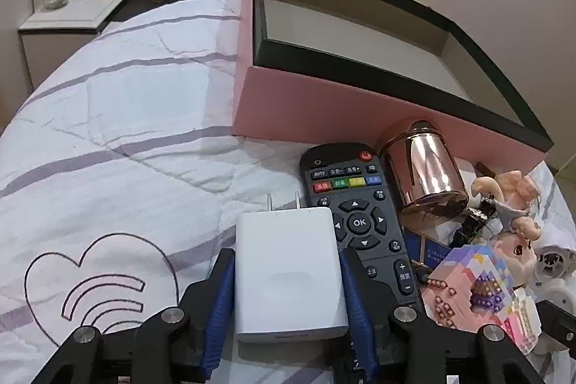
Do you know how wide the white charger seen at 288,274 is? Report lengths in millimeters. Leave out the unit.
38
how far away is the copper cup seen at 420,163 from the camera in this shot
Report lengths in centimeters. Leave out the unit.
15.2
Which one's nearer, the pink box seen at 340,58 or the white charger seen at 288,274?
white charger
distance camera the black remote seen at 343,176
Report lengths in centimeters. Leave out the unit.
15.6
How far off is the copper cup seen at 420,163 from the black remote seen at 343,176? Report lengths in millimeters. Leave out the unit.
43
